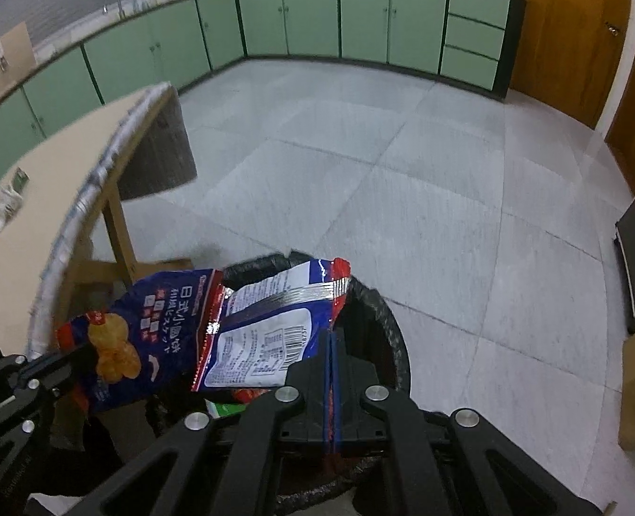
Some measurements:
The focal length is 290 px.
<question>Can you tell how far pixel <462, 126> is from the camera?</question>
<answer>That's 1.20 m.</answer>
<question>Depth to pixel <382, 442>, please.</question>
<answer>Maybe 0.06 m.</answer>
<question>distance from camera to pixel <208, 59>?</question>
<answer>1.79 m, roughly.</answer>
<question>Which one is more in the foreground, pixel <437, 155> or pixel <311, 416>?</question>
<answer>That would be pixel <311, 416>.</answer>
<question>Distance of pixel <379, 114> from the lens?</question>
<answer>Its depth is about 1.27 m.</answer>
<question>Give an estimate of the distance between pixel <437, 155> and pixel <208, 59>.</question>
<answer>Approximately 1.93 m.</answer>
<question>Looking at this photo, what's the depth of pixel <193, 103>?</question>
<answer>The camera is 1.61 m from pixel <193, 103>.</answer>
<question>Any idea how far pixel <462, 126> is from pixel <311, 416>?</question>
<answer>It comes to 1.51 m.</answer>
